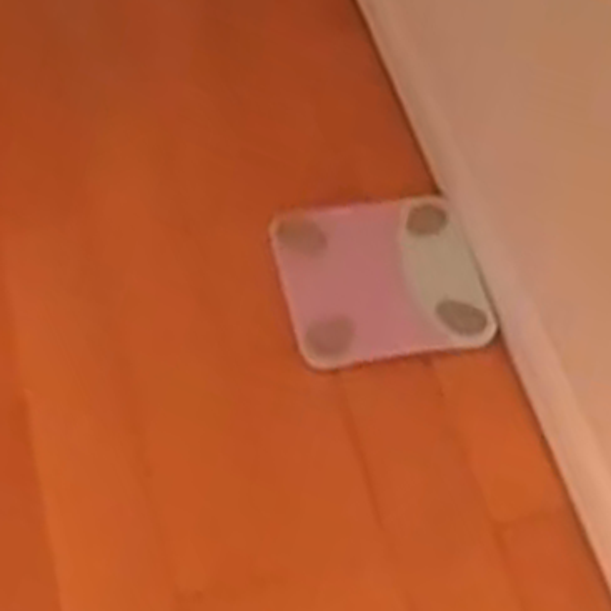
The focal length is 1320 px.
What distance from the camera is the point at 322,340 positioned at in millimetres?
1708

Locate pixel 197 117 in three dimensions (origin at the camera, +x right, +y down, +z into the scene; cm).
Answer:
(-16.6, -29.1, 209.7)

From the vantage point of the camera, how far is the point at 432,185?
74.96 inches

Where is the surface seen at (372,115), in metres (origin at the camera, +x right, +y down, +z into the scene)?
(0.102, -0.287, 2.020)

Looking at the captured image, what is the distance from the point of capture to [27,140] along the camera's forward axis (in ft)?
6.848

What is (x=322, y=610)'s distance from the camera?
1.434m

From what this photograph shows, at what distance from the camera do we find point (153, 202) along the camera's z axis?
6.303 feet

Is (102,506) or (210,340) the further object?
(210,340)

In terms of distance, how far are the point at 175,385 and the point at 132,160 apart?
1.544ft

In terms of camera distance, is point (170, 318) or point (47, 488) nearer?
point (47, 488)

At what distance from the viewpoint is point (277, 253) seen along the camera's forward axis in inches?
71.56

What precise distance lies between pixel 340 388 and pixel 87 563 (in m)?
0.385

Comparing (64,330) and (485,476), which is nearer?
(485,476)

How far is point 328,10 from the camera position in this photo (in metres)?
2.285

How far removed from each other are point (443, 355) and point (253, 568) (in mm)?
409

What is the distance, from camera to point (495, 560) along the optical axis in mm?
1487

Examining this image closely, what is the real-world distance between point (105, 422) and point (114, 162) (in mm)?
522

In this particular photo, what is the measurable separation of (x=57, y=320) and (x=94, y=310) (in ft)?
0.160

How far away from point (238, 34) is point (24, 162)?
0.477 metres

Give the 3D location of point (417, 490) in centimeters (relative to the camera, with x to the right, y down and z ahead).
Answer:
(13.2, 21.9, 155.1)

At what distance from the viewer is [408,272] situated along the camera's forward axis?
71.93 inches

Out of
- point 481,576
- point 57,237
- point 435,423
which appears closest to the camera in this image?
point 481,576

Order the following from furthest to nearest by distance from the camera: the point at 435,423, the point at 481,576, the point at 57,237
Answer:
the point at 57,237 → the point at 435,423 → the point at 481,576
